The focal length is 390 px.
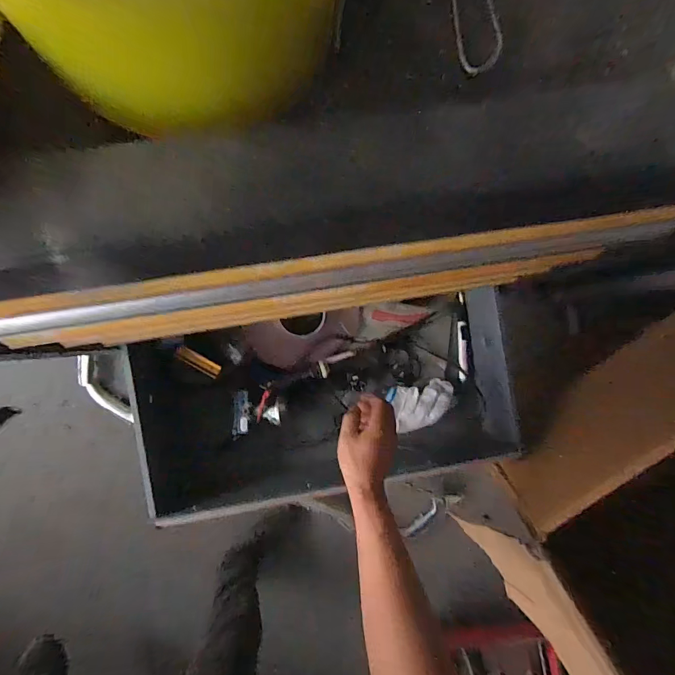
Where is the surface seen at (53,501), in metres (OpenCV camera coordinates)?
(-0.902, 0.527, 1.239)

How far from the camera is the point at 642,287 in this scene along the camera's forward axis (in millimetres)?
446

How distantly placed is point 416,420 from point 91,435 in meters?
1.19

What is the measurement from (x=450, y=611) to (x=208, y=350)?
41.88 inches

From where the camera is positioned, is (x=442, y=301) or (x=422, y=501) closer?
(x=442, y=301)

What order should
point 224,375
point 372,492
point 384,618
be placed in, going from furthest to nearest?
point 224,375 → point 372,492 → point 384,618

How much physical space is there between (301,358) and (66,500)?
1122 mm

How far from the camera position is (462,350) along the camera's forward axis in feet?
2.30

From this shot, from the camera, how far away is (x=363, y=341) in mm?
666

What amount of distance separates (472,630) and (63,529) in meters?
1.29

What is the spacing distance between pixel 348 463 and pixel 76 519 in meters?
1.24

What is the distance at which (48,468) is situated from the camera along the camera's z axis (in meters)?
1.24

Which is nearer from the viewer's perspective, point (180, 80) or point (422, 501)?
point (180, 80)

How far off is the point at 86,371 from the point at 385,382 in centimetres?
82.4

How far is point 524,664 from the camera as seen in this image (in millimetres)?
1090

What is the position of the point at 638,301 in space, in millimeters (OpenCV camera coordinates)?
(357, -41, 455)

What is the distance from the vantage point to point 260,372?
0.66 m

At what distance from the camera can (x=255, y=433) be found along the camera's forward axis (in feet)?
2.14

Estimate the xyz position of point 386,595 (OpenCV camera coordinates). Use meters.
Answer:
(0.054, 0.283, 0.421)

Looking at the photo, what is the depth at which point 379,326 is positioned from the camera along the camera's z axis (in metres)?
0.67

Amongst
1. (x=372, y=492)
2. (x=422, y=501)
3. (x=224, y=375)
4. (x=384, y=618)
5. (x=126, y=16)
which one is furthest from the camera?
(x=422, y=501)

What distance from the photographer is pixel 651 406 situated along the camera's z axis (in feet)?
1.57

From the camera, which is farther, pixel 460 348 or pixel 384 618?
pixel 460 348
